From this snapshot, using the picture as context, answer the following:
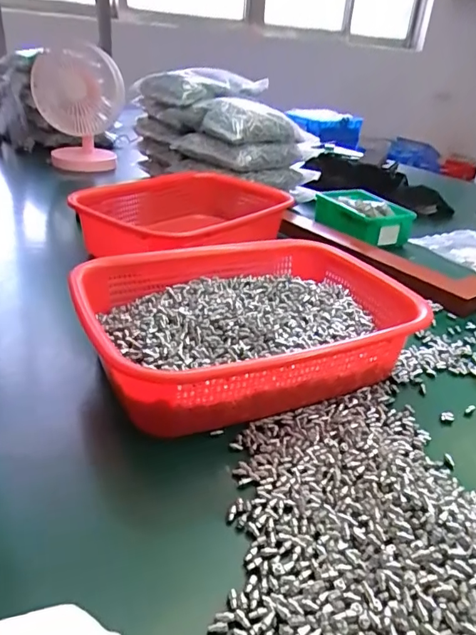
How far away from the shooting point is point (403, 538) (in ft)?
0.935

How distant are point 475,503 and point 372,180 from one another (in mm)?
825

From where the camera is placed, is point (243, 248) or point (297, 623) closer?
point (297, 623)

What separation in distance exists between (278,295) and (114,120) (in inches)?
32.83

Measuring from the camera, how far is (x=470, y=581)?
25.9cm

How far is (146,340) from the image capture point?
1.261ft

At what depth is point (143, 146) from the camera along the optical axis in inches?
40.69

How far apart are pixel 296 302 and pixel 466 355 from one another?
0.181 m

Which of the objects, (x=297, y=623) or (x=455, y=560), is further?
(x=455, y=560)

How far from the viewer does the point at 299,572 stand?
27.3 centimetres

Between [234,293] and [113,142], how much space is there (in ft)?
3.062

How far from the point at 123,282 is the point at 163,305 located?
65mm

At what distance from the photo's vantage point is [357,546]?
0.945ft

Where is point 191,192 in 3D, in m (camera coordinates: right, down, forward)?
(-0.075, -0.202, 0.793)

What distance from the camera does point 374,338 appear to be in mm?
374

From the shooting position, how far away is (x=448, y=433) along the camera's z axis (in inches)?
15.49

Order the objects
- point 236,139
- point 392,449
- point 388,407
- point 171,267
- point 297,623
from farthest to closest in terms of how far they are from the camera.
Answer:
point 236,139 → point 171,267 → point 388,407 → point 392,449 → point 297,623

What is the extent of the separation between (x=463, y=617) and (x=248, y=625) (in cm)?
10.8

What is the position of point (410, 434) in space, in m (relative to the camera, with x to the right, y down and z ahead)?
(0.134, 0.091, 0.382)

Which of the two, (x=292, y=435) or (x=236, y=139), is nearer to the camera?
(x=292, y=435)

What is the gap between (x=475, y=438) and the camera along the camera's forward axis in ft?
1.287

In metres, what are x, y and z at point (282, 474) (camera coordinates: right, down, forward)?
(0.031, 0.107, 0.336)

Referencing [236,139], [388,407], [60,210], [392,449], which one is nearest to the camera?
[392,449]
